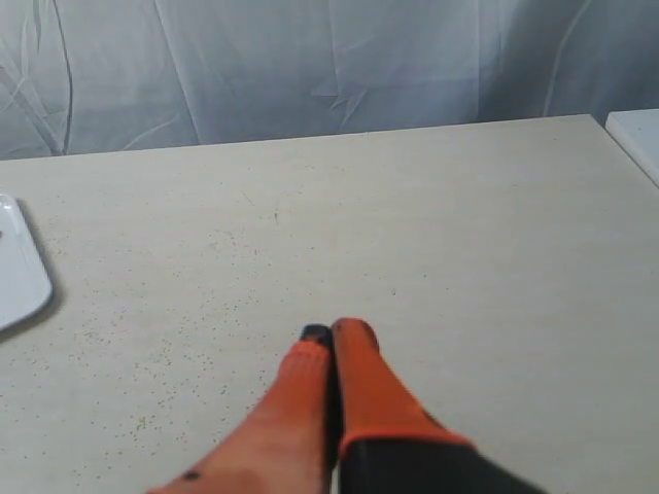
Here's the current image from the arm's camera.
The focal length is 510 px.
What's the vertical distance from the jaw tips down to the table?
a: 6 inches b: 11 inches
b
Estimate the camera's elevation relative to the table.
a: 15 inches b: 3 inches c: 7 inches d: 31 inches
a
